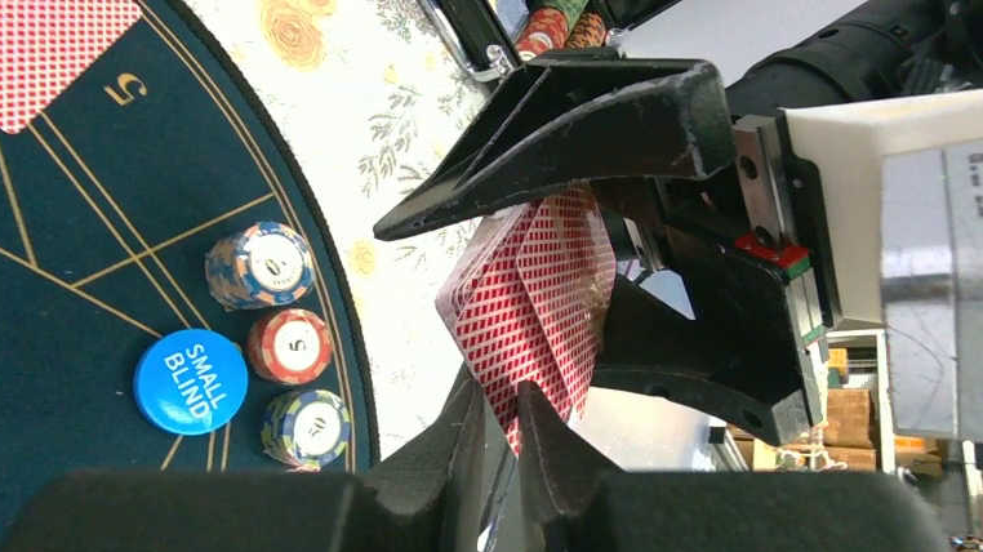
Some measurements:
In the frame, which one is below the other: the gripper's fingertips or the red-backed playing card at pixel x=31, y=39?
The gripper's fingertips.

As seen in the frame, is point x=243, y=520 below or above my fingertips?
Below.

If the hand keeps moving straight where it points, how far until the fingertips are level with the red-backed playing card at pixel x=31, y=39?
15.1 cm.

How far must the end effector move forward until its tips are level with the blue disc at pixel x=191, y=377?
6.2 cm.

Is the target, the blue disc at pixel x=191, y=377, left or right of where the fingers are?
Left.

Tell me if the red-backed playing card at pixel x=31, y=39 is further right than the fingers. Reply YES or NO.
NO.

